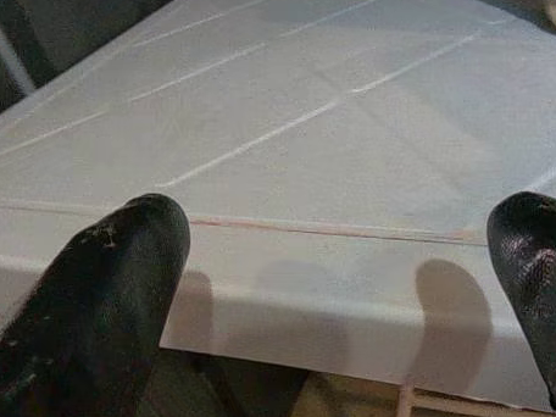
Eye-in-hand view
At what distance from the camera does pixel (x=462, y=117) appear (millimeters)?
210 mm
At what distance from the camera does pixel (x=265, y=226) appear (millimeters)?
183 mm
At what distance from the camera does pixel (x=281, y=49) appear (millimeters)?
319 mm
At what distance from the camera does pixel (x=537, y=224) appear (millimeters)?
84 mm
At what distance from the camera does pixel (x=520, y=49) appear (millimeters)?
249 mm
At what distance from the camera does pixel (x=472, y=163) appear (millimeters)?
185 mm
